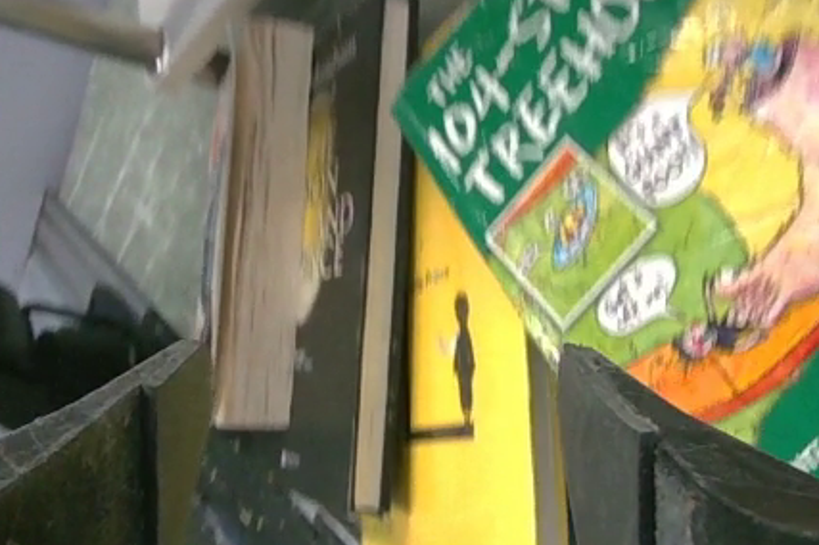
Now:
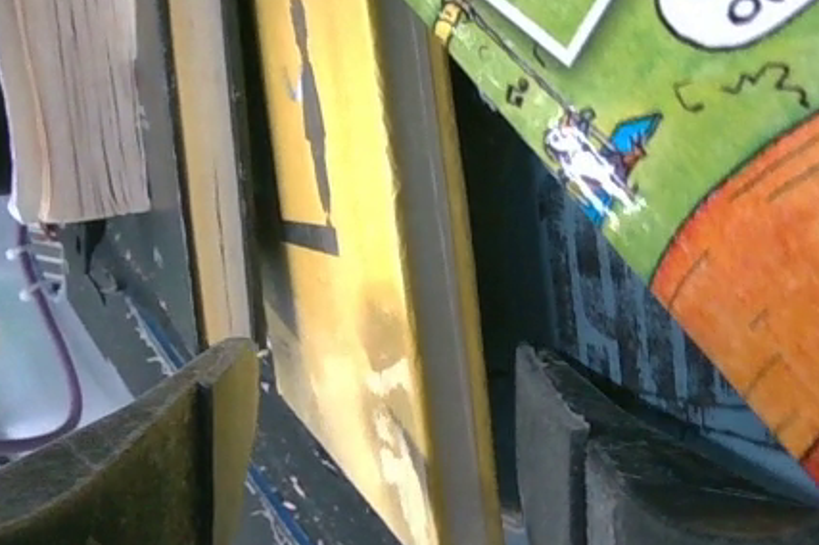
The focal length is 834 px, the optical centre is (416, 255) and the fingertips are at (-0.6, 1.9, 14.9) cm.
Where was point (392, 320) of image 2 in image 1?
[515, 481]
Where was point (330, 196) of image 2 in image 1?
[472, 404]
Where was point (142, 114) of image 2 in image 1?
[300, 359]
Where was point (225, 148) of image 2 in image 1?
[381, 380]
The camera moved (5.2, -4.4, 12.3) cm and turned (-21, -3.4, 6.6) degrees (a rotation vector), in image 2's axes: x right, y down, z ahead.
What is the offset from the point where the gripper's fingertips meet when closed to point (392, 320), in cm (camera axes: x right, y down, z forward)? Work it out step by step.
Match in image 1: (515, 481)
Lens distortion: small
With the camera's turn undone = (515, 481) rotated by (21, 3.4, -6.6) degrees = (570, 155)
Shift in x = 570 − 392 = 178 px
Pixels from centre = 570 − 416 = 154 px
Depth = (focal length × move right − pixels from centre × move ahead) / shift = (834 × 5.2 − 154 × 12.3) / 178 = (4336.8 − 1894.2) / 178 = 2442.6 / 178 = 13.7 cm
Right of the camera = (x − centre x) × depth / focal length = (392 − 416) × 13.7 / 834 = -0.4 cm
Down from the camera = (y − centre y) × depth / focal length = (320 − 255) × 13.7 / 834 = 1.1 cm
From the fingertips = (right, down, depth) − fingertips = (-0.4, 1.1, 13.7) − (-0.6, 1.9, 14.9) = (0.2, -0.8, -1.2) cm
Is that point where the fingertips would close? maybe
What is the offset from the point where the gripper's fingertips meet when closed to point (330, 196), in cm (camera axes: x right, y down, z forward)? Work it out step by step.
Match in image 1: (472, 404)
Lens distortion: small
With the camera's turn undone = (472, 404) rotated by (21, 3.4, -6.6) degrees = (522, 85)
Shift in x = 522 − 330 = 192 px
Pixels from centre = 522 − 416 = 106 px
Depth = (focal length × move right − pixels from centre × move ahead) / shift = (834 × 5.2 − 106 × 12.3) / 192 = (4336.8 − 1303.8) / 192 = 3033 / 192 = 15.8 cm
Right of the camera = (x − centre x) × depth / focal length = (330 − 416) × 15.8 / 834 = -1.6 cm
Down from the camera = (y − centre y) × depth / focal length = (196 − 255) × 15.8 / 834 = -1.1 cm
From the fingertips = (right, down, depth) − fingertips = (-1.6, -1.1, 15.8) − (-0.6, 1.9, 14.9) = (-1.0, -3.0, 0.9) cm
Is that point where the fingertips would close? no
